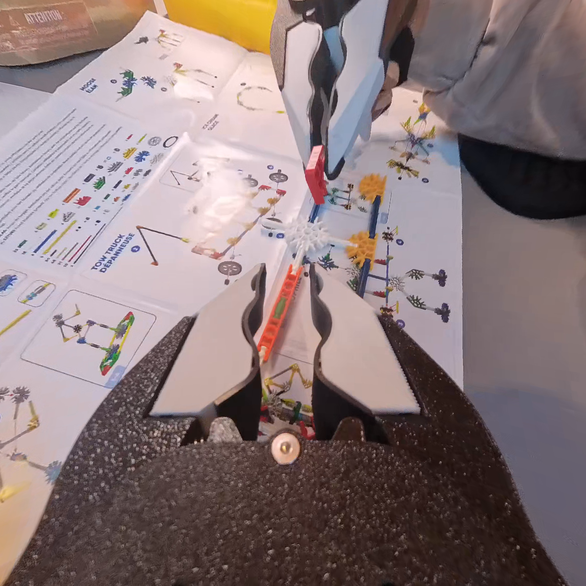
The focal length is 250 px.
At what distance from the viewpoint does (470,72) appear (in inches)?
8.50

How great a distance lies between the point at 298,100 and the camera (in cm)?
15.5

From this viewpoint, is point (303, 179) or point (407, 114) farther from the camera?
point (407, 114)

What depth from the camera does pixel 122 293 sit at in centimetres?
18.0

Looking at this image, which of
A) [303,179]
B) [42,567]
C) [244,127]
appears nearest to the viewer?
[42,567]

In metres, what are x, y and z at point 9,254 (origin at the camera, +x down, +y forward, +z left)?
(-0.030, 0.189, 0.217)

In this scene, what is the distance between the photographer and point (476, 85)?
0.22m

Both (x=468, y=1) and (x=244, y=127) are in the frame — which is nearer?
(x=468, y=1)

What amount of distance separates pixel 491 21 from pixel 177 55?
338 millimetres

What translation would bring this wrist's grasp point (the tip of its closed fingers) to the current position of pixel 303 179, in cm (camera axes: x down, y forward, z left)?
(-9.8, 9.2, -1.1)

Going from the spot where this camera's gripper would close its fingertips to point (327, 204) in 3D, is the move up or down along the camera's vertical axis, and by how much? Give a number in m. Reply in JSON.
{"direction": "up", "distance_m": 0.070}

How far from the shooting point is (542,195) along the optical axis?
0.23 metres

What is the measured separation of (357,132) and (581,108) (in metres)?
0.22

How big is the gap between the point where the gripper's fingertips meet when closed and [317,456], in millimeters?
113

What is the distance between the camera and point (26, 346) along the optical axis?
160mm

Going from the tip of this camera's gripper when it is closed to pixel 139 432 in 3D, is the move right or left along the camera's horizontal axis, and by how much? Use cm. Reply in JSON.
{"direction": "left", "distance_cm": 3.6}

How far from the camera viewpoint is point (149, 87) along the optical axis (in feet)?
0.94

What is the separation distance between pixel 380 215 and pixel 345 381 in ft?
0.65

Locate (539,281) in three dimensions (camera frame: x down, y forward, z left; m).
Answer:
(-0.010, 0.205, -0.206)

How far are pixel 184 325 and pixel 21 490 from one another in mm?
143

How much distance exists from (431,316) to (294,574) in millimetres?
184

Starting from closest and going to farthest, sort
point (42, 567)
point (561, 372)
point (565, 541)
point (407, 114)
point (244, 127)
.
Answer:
point (42, 567)
point (565, 541)
point (561, 372)
point (244, 127)
point (407, 114)

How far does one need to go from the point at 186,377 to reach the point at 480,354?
196mm

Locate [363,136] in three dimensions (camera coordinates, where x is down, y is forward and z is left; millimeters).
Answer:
(-114, 179, -51)

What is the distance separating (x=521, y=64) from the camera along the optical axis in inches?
8.00

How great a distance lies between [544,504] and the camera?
0.456ft

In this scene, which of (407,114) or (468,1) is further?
(407,114)
